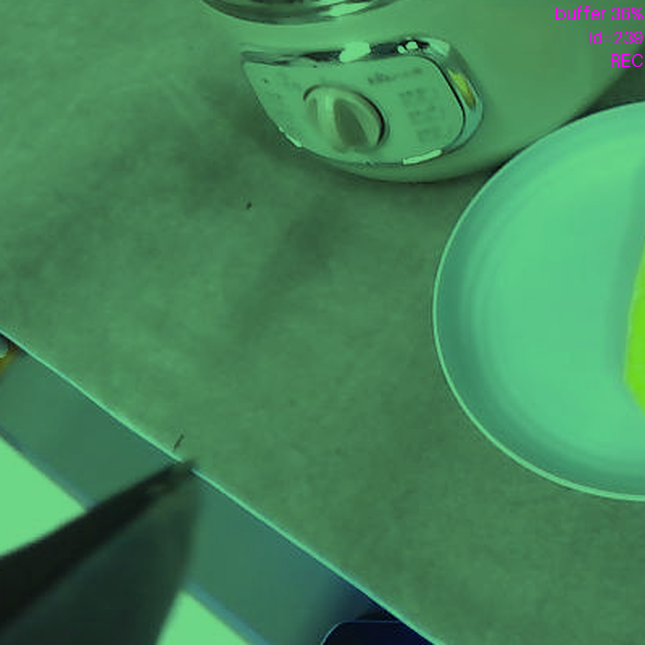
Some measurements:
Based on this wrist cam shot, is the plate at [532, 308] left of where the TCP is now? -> No.
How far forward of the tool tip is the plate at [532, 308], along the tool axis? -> 22.8 centimetres.
